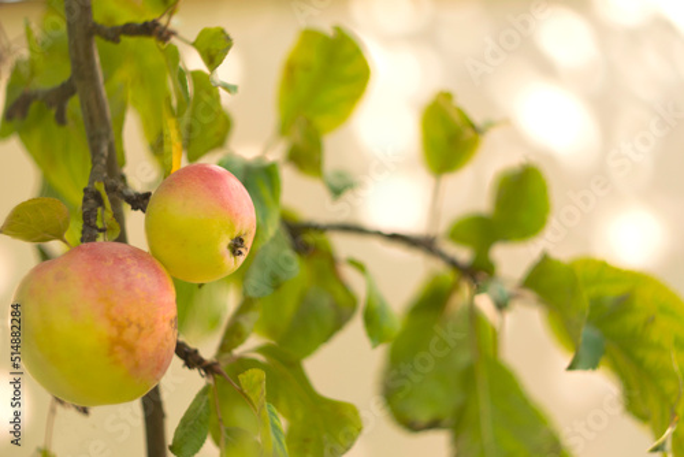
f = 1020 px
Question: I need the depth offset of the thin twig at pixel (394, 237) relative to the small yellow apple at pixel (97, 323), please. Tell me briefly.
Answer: 0.171 metres behind.

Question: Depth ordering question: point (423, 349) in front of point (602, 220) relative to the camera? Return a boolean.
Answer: true

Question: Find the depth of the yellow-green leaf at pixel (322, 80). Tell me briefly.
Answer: 0.547 metres or so.

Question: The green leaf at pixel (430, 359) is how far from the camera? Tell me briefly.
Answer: Close to 0.547 metres.

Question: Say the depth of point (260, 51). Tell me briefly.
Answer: Close to 0.809 metres.

